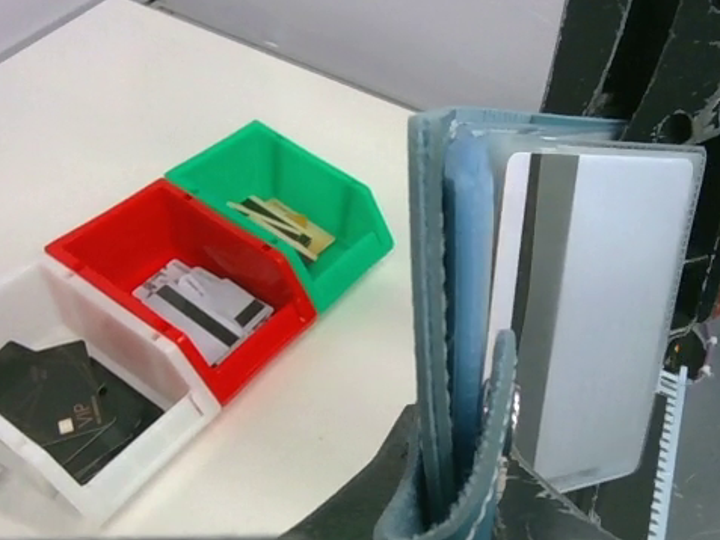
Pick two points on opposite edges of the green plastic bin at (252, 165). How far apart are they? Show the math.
True size ≈ 18.4 cm
Opposite edges: (220, 142), (366, 269)
Apparent size = √((366 − 220)² + (269 − 142)²) = 194 px
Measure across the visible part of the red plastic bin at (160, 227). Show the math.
True size ≈ 18.4 cm
Opposite edges: (112, 208), (277, 352)
Apparent size = √((277 − 112)² + (352 − 208)²) = 219 px
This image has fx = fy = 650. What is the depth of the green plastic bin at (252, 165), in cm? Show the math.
Distance from the camera = focal length × true size / apparent size = 650 × 18.4 / 194 = 61.6 cm
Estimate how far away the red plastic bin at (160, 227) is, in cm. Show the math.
Distance from the camera = focal length × true size / apparent size = 650 × 18.4 / 219 = 54.6 cm
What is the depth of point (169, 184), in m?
0.573
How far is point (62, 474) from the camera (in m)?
0.423
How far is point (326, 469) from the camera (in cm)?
53.0
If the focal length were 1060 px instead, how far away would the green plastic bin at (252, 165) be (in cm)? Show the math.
Distance from the camera = focal length × true size / apparent size = 1060 × 18.4 / 194 = 100.5 cm
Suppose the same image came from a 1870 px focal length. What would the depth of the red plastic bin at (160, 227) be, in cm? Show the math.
Distance from the camera = focal length × true size / apparent size = 1870 × 18.4 / 219 = 157.1 cm
